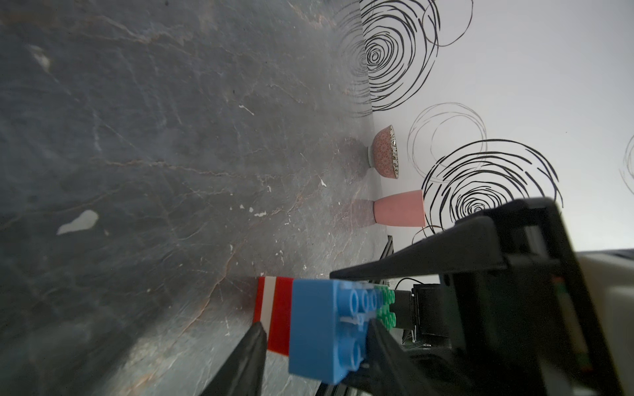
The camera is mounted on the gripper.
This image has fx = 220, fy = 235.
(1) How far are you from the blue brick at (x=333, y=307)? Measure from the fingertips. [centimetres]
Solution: 2.1 cm.
